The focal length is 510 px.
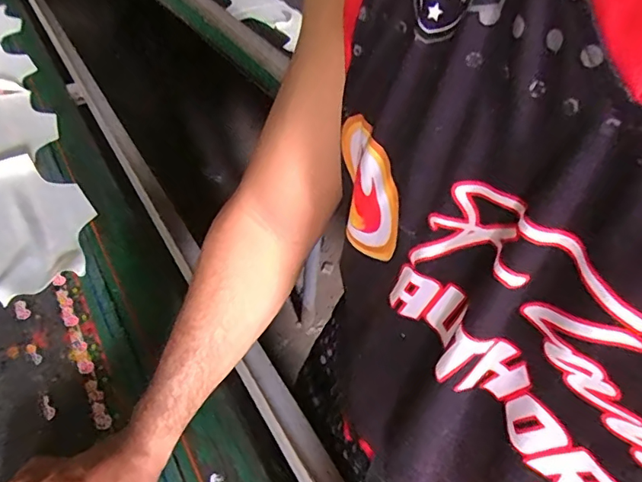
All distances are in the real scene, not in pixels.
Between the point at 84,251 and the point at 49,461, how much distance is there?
311 mm

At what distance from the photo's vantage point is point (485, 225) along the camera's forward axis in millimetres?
235

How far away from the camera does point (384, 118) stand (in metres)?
0.253

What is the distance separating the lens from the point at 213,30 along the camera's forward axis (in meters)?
1.667

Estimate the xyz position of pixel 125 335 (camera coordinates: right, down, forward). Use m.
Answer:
(-0.243, 0.118, 0.611)

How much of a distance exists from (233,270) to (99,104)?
0.796 meters

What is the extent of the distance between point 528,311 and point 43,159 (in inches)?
34.69

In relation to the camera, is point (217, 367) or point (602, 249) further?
point (217, 367)

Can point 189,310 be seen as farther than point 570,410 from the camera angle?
Yes

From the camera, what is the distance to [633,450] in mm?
199

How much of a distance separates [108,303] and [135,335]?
63 millimetres

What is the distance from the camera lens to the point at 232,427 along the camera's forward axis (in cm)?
52.3

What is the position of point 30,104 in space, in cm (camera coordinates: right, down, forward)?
(-60.8, -28.5, 101.6)

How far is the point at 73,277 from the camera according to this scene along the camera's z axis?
0.666 m

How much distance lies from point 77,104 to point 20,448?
0.812 meters

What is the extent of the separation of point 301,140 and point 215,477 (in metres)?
0.341

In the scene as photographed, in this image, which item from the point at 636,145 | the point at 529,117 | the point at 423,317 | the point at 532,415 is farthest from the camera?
the point at 423,317

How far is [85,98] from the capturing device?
1108mm

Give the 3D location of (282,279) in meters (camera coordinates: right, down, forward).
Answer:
(-0.036, 0.035, 0.453)

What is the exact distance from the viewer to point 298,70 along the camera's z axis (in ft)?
1.153

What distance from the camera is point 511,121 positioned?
0.674 ft

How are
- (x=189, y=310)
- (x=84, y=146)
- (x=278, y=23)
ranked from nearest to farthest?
(x=189, y=310) → (x=84, y=146) → (x=278, y=23)

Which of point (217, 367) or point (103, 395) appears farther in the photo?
point (103, 395)
